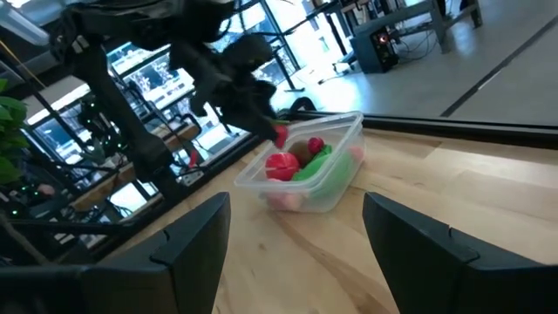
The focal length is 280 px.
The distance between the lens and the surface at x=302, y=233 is 14.6 inches.
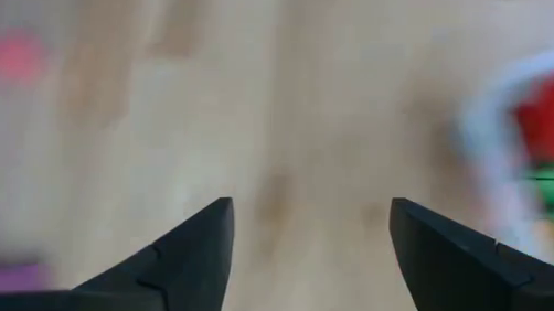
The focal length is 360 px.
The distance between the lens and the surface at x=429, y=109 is 9.8 inches.
